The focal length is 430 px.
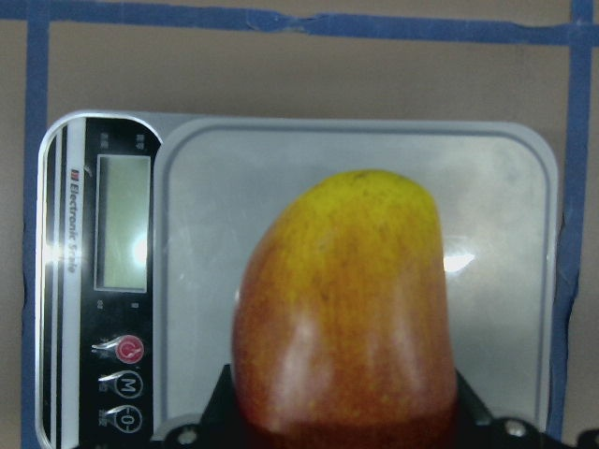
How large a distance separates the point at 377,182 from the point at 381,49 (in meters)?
0.084

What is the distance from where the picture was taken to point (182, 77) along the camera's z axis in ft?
0.641

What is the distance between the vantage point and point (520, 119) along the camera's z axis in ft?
0.655

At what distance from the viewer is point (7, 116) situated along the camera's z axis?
19.5 cm

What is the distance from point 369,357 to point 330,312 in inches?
0.67

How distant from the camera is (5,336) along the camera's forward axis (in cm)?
20.2

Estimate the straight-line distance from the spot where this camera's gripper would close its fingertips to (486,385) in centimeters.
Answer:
7.5

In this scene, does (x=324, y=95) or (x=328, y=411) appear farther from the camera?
(x=324, y=95)

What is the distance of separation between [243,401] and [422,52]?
0.164 meters

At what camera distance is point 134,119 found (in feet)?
0.611

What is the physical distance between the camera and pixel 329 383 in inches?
4.92

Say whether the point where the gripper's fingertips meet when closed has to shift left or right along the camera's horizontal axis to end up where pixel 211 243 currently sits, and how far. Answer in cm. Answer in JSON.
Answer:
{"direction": "left", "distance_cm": 5.0}

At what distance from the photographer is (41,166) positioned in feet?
0.611

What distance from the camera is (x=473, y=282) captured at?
7.25 inches

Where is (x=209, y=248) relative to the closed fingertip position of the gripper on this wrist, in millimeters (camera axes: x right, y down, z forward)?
(-51, -48, 21)

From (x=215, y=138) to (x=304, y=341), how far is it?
0.299 feet

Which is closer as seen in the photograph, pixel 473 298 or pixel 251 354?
pixel 251 354

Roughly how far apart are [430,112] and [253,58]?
0.278ft

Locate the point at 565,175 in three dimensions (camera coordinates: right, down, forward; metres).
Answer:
(0.122, -0.023, 0.201)

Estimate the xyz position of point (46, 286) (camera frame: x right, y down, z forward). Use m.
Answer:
(-0.113, 0.028, 0.189)

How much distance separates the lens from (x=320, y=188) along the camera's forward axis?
148 mm

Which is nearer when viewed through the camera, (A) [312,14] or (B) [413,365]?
(B) [413,365]

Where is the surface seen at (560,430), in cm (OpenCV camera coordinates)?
(12.5, 10.1, 21.0)

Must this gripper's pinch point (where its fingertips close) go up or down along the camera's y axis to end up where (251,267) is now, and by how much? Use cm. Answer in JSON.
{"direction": "up", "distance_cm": 4.3}

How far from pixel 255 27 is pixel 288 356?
146mm
